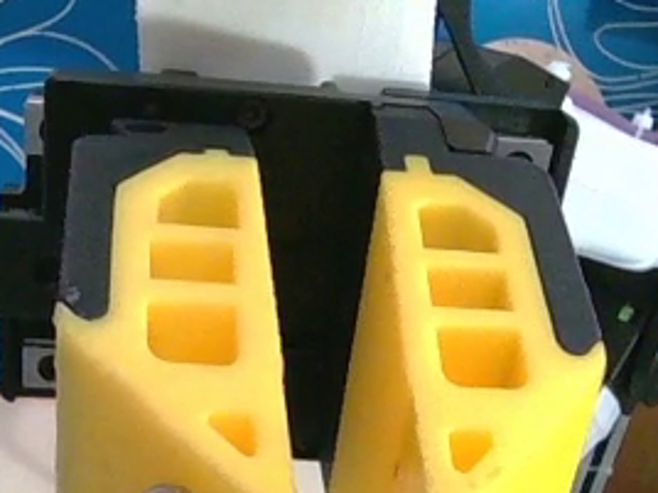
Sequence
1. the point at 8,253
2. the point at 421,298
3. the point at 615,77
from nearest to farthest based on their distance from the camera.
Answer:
1. the point at 421,298
2. the point at 8,253
3. the point at 615,77

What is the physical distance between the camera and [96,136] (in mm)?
140

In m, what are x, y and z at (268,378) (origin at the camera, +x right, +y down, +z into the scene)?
(-0.007, 0.015, 0.105)

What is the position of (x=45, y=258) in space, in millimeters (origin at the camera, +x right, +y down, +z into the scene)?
(-48, 2, 159)

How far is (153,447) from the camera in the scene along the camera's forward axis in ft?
0.326

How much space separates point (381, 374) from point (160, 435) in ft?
0.113

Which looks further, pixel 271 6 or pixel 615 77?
pixel 615 77

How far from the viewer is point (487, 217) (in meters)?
0.136

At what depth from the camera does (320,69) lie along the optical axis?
6.68 inches

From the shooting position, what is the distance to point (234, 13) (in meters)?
0.160

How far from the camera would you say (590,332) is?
12.3 centimetres

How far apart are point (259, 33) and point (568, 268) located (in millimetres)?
66

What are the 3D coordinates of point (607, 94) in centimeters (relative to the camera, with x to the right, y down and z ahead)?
(19.9, -10.7, 73.3)

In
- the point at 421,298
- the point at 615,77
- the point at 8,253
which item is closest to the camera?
the point at 421,298

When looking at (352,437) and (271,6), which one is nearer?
(352,437)

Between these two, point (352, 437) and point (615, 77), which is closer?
point (352, 437)

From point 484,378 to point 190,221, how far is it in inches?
1.76

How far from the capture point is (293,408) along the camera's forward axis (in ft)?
0.568

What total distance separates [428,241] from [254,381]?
42 mm

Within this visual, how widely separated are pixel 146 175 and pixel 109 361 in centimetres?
3.7

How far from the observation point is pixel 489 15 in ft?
2.288

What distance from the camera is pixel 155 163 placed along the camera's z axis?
135 millimetres

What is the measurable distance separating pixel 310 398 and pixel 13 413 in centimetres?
62.5
